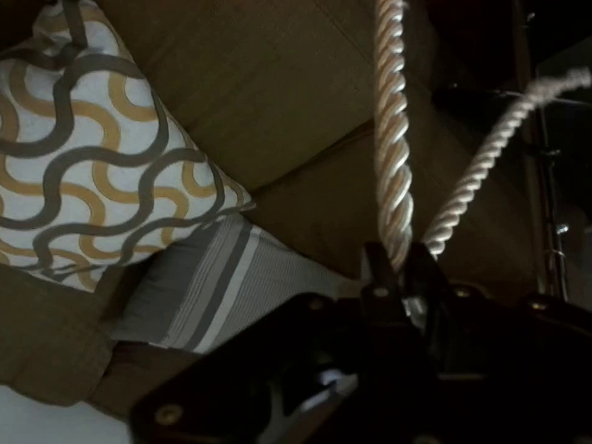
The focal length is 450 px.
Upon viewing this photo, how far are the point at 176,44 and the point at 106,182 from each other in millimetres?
223

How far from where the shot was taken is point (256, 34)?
0.589m

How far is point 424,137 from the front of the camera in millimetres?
730

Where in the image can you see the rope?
[394,123]

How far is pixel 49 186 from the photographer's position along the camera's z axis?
2.155 ft

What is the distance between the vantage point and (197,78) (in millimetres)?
658

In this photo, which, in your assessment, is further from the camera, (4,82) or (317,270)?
(317,270)

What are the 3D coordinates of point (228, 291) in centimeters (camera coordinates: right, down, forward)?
(-13.8, 14.4, 93.5)

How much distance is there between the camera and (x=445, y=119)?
768 mm

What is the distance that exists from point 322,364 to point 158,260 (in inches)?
32.88

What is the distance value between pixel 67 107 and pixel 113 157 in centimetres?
8.6

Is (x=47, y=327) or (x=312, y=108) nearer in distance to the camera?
(x=312, y=108)

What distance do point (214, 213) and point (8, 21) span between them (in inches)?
17.66

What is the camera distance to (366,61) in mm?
631

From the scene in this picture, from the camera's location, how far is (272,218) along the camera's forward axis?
3.107 feet

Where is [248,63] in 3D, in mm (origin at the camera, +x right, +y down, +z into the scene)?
(-65, -217, 624)

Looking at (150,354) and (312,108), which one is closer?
(312,108)

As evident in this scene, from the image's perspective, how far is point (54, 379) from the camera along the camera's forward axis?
0.937 metres
